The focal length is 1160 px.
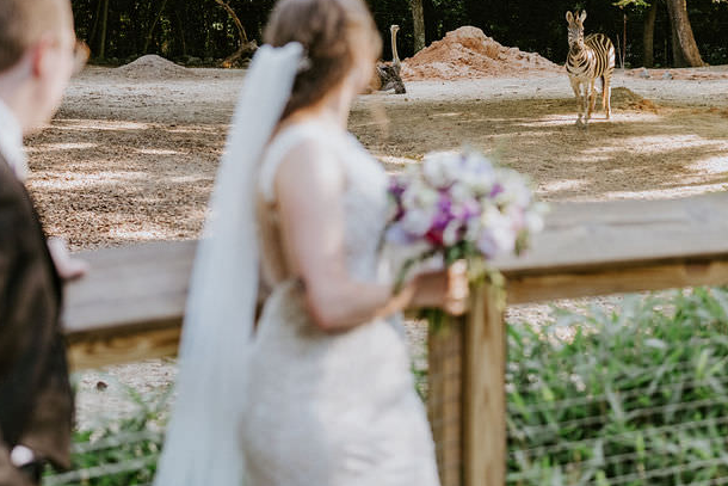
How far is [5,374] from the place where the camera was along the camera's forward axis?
1719 mm

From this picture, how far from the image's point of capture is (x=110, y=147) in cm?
1269

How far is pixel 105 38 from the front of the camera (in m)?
29.5

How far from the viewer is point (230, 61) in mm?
27187

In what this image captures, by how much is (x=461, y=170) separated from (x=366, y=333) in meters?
0.36

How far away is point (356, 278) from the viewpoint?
2137 millimetres

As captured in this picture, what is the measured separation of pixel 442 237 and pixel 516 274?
50 centimetres

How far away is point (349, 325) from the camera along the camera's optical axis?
2.07 metres

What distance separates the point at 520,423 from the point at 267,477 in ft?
3.32

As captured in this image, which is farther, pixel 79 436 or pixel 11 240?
pixel 79 436

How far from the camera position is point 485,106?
17.1m

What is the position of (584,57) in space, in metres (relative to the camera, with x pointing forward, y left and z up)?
(14.91, -2.85, 2.40)

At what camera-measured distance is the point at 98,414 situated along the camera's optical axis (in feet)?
9.41

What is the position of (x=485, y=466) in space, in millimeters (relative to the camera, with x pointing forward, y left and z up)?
(2598, -270, -496)

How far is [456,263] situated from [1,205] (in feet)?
2.84

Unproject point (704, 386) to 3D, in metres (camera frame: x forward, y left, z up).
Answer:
(3.25, -0.95, -0.40)

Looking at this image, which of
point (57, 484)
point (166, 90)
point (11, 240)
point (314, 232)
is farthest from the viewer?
point (166, 90)

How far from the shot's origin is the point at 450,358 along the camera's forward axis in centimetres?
256

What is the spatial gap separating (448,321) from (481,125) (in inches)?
500

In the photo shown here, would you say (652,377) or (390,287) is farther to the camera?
(652,377)

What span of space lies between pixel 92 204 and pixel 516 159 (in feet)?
15.1

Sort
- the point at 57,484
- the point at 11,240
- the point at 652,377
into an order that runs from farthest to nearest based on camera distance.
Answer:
the point at 652,377 > the point at 57,484 > the point at 11,240

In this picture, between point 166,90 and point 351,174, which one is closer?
point 351,174
